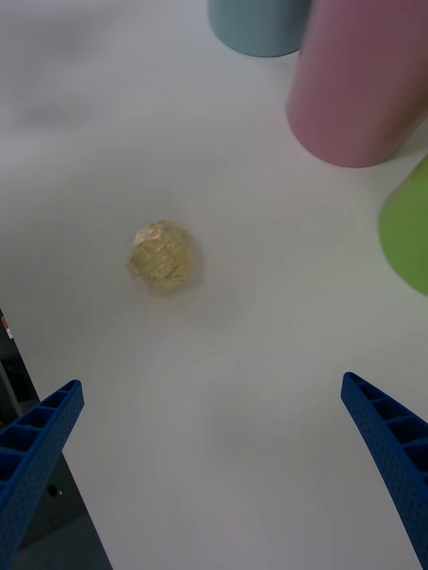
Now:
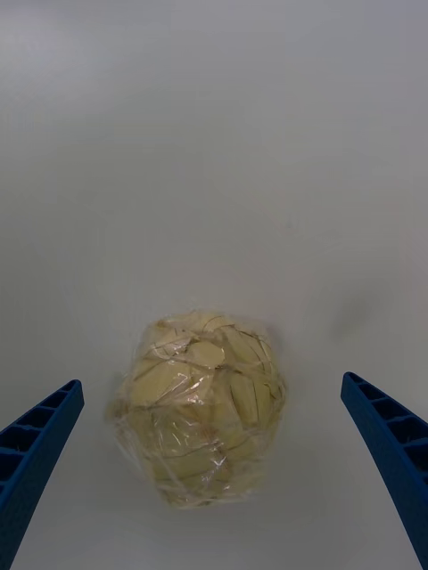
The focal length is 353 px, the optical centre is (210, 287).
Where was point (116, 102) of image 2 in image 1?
[96, 155]
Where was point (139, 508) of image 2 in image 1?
[147, 318]
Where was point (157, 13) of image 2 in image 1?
[106, 114]
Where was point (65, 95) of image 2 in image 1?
[71, 156]
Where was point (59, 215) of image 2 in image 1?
[81, 207]
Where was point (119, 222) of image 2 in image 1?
[110, 204]
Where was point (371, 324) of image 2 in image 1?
[228, 221]
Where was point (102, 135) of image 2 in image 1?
[93, 170]
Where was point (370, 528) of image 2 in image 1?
[246, 299]
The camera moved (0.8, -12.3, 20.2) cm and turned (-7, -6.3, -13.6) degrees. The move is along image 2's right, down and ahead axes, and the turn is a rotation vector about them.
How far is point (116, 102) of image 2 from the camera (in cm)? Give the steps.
In image 1: (96, 155)
Lens distortion: small
With the camera's turn undone = (96, 155) rotated by (7, 6.3, 13.6) degrees = (172, 88)
Parallax in x = 172 - 116 = 56 px
Pixels from centre = 172 - 210 = -38 px
Depth = (focal length * move right - pixels from centre * move ahead) / parallax = (353 * 0.8 - (-38) * 20.2) / 56 = (282.4 - (-767.6)) / 56 = 1050 / 56 = 18.8 cm
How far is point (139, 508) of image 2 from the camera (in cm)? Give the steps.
In image 1: (147, 318)
Lens distortion: small
With the camera's turn undone = (147, 318) rotated by (7, 6.3, 13.6) degrees = (186, 264)
Parallax in y = 264 - 508 = -244 px
Pixels from centre = 264 - 287 = -23 px
Depth = (focal length * move down - pixels from centre * move ahead) / parallax = (353 * (-12.3) - (-23) * 20.2) / (-244) = (-4341.9 - (-464.6)) / (-244) = -3877.3 / (-244) = 15.9 cm
